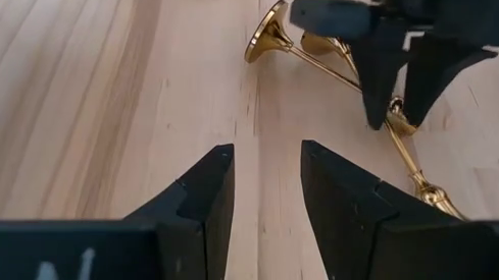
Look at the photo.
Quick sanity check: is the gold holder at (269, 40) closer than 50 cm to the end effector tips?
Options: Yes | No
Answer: Yes
